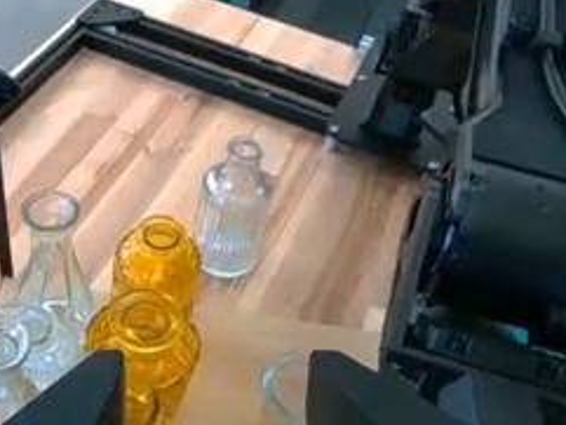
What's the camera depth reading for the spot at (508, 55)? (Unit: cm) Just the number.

37.8

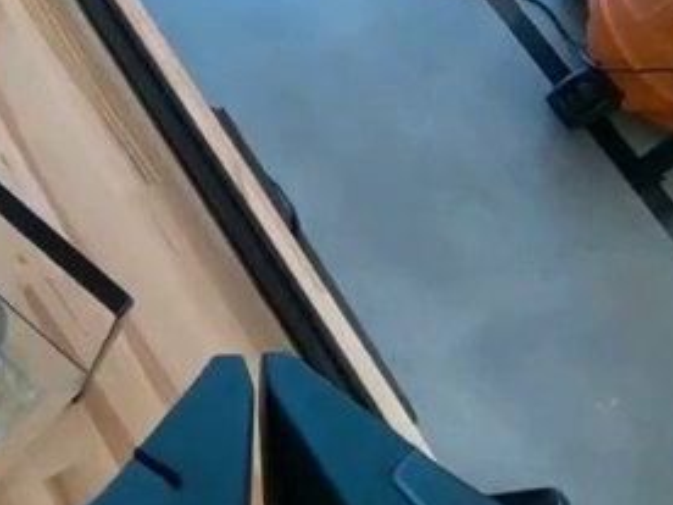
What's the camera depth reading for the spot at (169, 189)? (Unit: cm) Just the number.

54.5

